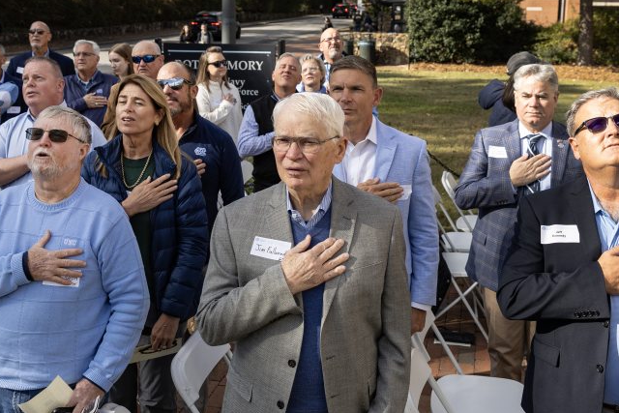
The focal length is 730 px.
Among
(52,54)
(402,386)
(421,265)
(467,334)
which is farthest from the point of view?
(52,54)

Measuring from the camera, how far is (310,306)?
238 cm

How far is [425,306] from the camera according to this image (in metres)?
3.42

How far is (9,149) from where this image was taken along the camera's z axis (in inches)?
166

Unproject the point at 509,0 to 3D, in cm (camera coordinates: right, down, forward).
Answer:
(685, -710, 2562)

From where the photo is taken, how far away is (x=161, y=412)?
357 centimetres

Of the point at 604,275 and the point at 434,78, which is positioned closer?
the point at 604,275

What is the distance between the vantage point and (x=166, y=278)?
3.48 m

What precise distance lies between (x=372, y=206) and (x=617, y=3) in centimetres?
3632

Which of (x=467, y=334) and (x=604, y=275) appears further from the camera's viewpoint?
(x=467, y=334)

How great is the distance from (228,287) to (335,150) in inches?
23.0

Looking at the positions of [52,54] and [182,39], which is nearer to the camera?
[52,54]

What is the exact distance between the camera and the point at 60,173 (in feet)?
9.02

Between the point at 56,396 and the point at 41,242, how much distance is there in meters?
0.56

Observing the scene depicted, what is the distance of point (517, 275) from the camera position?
2753mm

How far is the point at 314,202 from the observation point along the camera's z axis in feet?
8.20

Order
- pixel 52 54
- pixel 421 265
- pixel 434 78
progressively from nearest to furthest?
1. pixel 421 265
2. pixel 52 54
3. pixel 434 78

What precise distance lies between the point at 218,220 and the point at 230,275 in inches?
7.6

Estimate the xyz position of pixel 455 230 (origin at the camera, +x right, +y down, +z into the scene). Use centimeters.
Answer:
(139, 23, 721)

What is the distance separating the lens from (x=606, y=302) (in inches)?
99.9

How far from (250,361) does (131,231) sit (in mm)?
788

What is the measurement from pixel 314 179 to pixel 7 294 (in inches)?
50.1

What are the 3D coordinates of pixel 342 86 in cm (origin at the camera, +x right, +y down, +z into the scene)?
(15, -56, 342)
